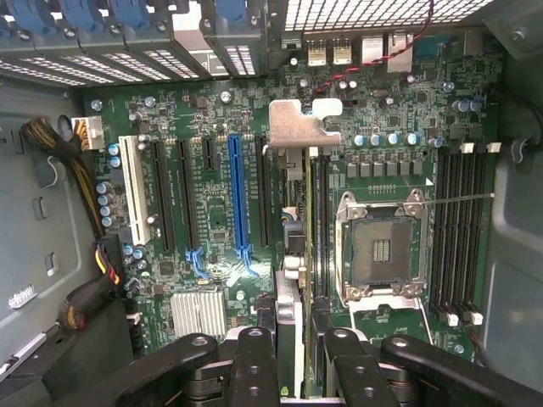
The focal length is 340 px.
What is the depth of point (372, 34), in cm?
21.9
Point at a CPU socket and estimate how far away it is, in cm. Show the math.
Pixel: (377, 251)
Edge pixels: (381, 203), (381, 304)
Size in pixels = 304 - 203 = 101 px
Real size ≈ 8.7 cm
Depth = focal length · real size / size in pixels = 340 · 8.7 / 101 = 29.3 cm
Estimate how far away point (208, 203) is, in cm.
27.3
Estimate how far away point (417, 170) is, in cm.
26.0
